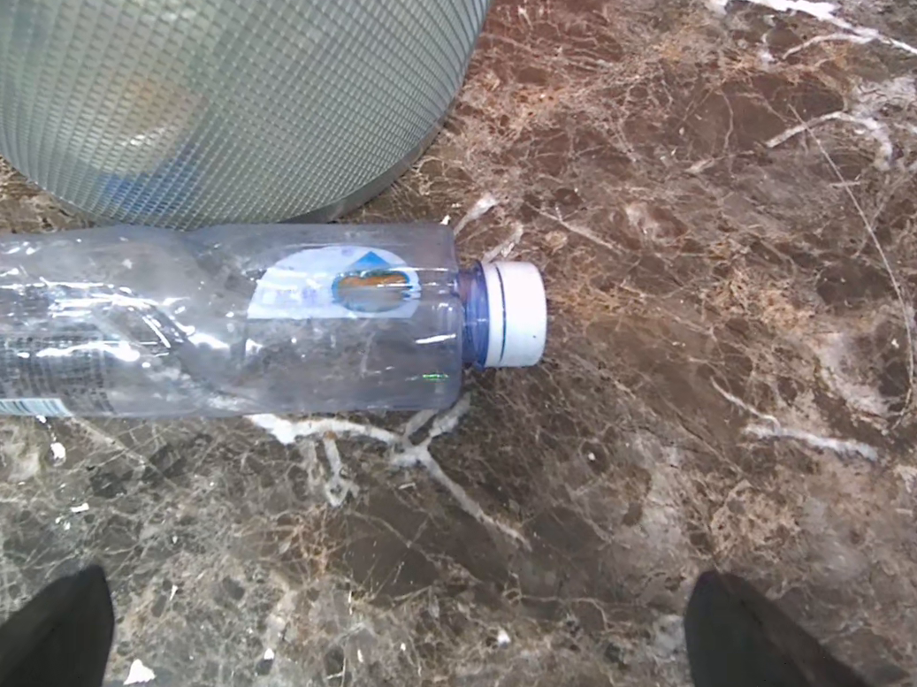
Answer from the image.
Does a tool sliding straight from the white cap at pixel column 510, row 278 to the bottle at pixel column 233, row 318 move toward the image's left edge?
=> yes
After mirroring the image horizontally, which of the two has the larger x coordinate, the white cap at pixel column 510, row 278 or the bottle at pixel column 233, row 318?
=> the bottle
